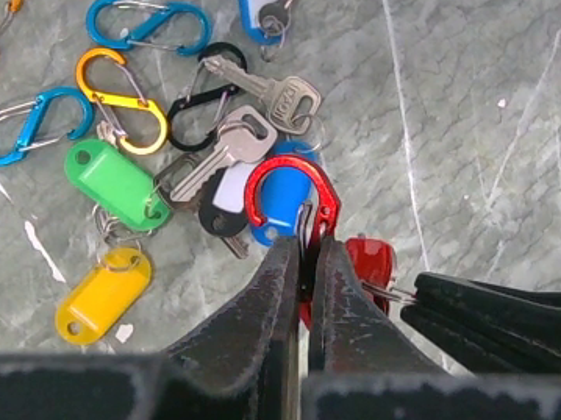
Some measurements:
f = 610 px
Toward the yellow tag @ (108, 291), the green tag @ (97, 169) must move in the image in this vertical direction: down.
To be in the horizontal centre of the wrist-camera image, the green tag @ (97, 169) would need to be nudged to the right.
